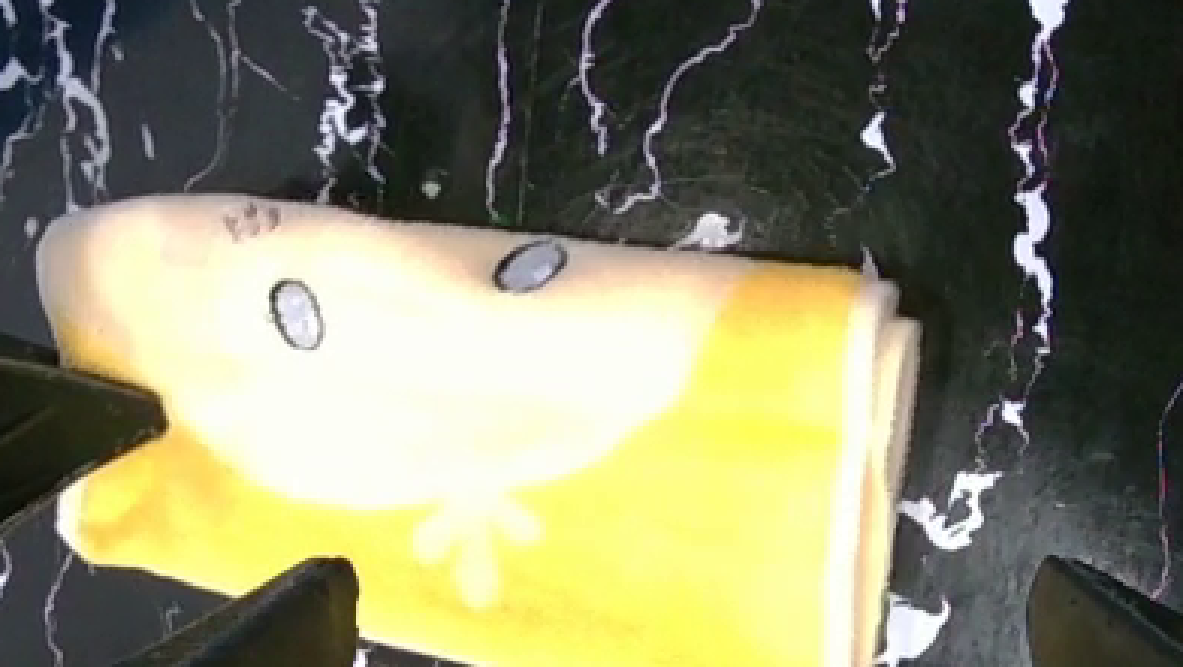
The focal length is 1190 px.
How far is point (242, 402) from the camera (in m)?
0.326
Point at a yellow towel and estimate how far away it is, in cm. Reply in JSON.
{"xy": [602, 466], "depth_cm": 28.5}
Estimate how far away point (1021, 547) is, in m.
0.279
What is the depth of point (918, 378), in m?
0.281
